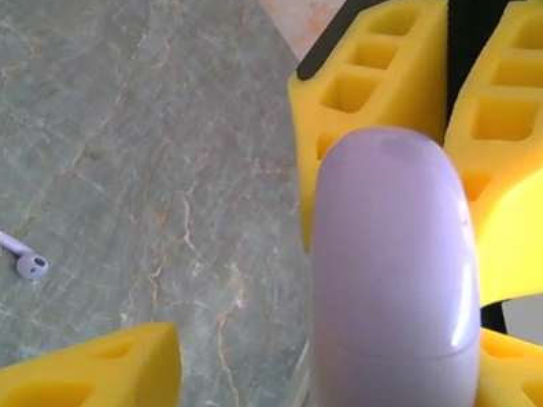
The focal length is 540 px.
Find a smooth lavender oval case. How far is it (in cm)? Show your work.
Position in the image: (394, 266)
Opposite edges: (310, 301), (477, 301)
Size in the image = 477 - 310 = 167 px
Actual size ~ 2.1 cm
Depth = focal length * actual size / size in the image = 540 * 2.1 / 167 = 6.8 cm
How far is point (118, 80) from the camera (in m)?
0.414
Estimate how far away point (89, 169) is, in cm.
35.8
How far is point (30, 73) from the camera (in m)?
0.352
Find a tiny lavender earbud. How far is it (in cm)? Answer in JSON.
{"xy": [32, 266], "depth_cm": 28.7}
